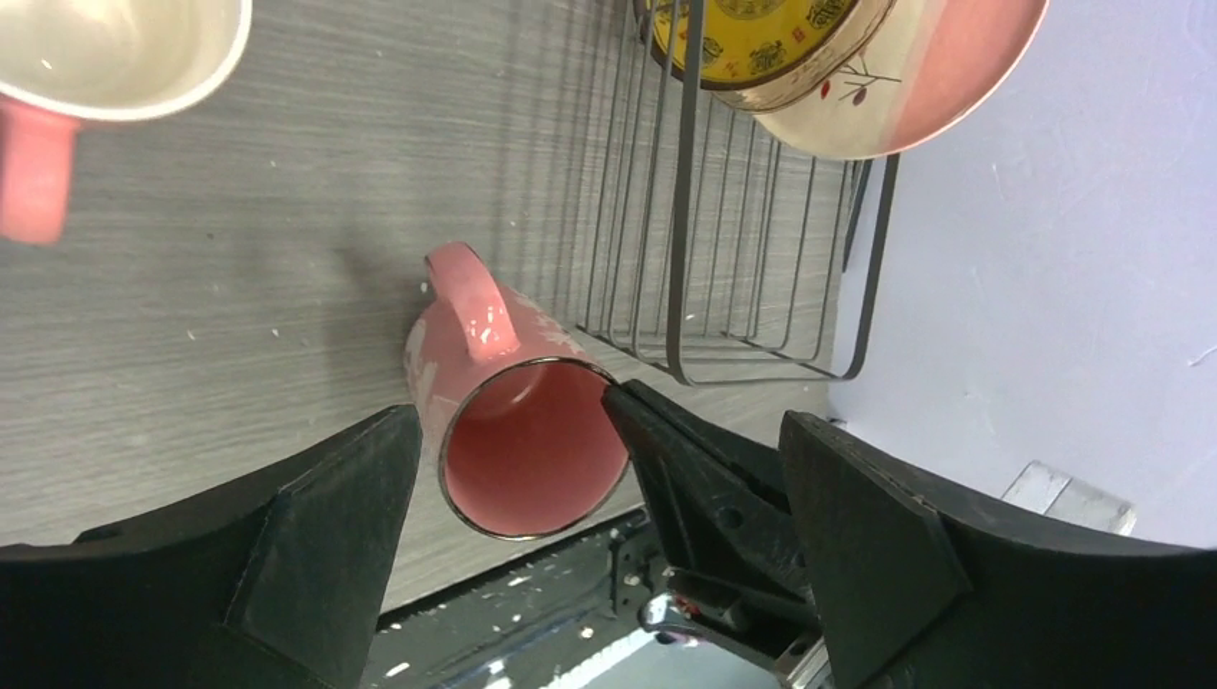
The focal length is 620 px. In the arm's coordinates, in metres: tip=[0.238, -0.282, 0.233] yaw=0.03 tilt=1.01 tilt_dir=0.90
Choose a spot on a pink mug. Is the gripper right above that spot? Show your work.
Pink mug: pixel (492, 358)
Where the gripper would land: (278, 329)
Gap right in the picture ≈ 0.039 m
Gap up in the picture ≈ -0.002 m
Picture right, in the arm's axes = (cos(yaw), sin(yaw)) = (cos(0.03), sin(0.03)) = (1.000, 0.030)
Picture up, in the arm's axes = (-sin(yaw), cos(yaw)) = (-0.030, 1.000)
Move = gap right · picture right + gap up · picture up = 0.039 · (1.000, 0.030) + (-0.002) · (-0.030, 1.000) = (0.039, -0.001) m
Goal = tip + move = (0.238, -0.282) + (0.039, -0.001) = (0.277, -0.283) m
Distance to move = √(0.039² + (-0.001)²) = 0.039 m
Lined up (within 0.02 m)? 0.039 ≥ 0.02, so no
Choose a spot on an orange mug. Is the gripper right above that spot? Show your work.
Orange mug: pixel (108, 61)
Where the gripper would land: (278, 329)
Gap right in the picture ≈ -0.054 m
Gap up in the picture ≈ 0.112 m
Picture right, in the arm's axes = (cos(yaw), sin(yaw)) = (cos(0.03), sin(0.03)) = (1.000, 0.030)
Picture up, in the arm's axes = (-sin(yaw), cos(yaw)) = (-0.030, 1.000)
Move = gap right · picture right + gap up · picture up = -0.054 · (1.000, 0.030) + 0.112 · (-0.030, 1.000) = (-0.057, 0.110) m
Goal = tip + move = (0.238, -0.282) + (-0.057, 0.110) = (0.181, -0.172) m
Distance to move = √((-0.057)² + 0.110²) = 0.124 m
Lined up (within 0.02 m)? 0.124 ≥ 0.02, so no
